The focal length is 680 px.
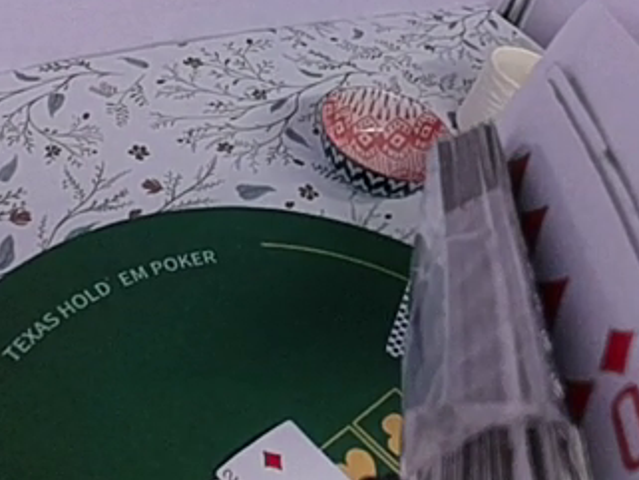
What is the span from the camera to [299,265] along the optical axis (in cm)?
49.6

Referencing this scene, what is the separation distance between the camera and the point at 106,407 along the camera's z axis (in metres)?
0.381

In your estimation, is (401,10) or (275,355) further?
(401,10)

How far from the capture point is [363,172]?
1.675ft

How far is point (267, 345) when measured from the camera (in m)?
0.440

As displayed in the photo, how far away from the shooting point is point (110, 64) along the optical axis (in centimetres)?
60.3

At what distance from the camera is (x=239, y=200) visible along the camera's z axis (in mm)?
528

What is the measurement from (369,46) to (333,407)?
46.4 centimetres

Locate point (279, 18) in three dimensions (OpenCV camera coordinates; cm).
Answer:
(-4.8, -24.0, 71.8)

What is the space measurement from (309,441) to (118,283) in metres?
0.161

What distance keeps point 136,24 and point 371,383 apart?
401 mm

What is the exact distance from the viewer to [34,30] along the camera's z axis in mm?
550

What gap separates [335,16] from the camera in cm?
76.4

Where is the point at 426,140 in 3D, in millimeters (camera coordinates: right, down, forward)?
(94, -87, 584)

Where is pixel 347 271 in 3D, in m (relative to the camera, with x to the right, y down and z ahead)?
(0.020, 0.023, 0.502)

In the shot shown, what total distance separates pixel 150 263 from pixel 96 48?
0.260 meters

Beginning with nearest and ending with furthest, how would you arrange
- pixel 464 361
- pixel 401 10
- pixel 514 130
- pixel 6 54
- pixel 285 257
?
pixel 464 361 < pixel 514 130 < pixel 285 257 < pixel 6 54 < pixel 401 10

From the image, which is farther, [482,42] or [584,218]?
[482,42]

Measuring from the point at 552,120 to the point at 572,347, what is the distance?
4.2 centimetres

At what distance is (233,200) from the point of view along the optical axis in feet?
1.729

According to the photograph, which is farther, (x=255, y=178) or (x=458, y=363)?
(x=255, y=178)

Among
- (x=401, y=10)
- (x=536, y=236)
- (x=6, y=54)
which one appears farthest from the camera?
(x=401, y=10)
